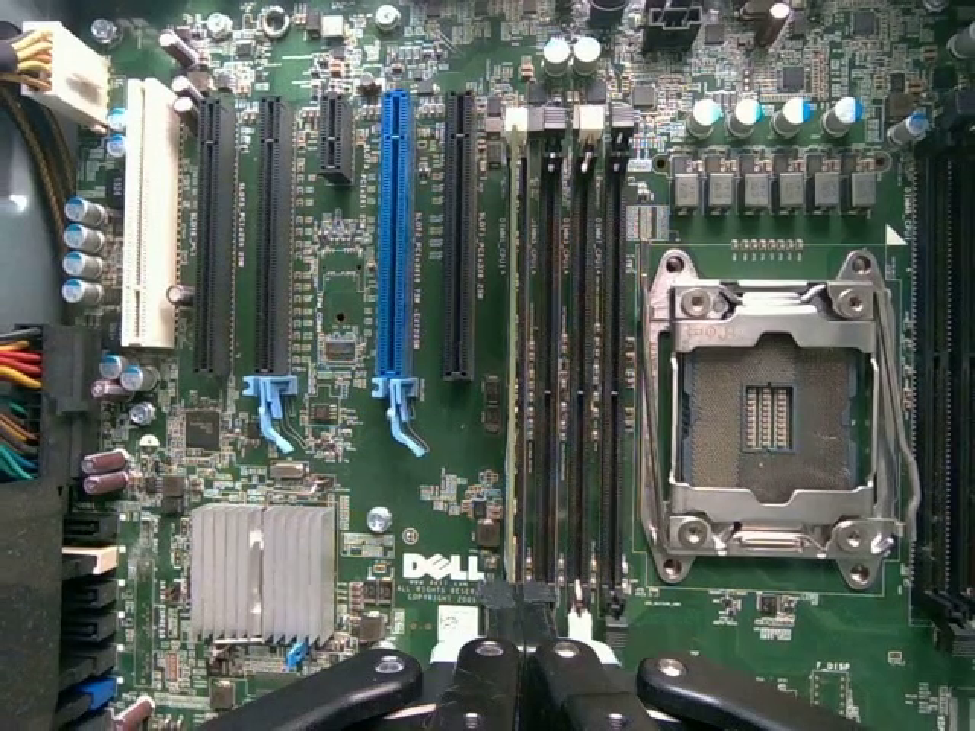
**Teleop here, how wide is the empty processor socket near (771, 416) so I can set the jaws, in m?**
0.049 m

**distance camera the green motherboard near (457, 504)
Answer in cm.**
19.5 cm

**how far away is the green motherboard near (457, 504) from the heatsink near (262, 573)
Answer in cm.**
6.6 cm

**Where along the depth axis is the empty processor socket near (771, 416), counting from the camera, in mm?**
186 mm

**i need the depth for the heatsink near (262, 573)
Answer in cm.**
19.2 cm

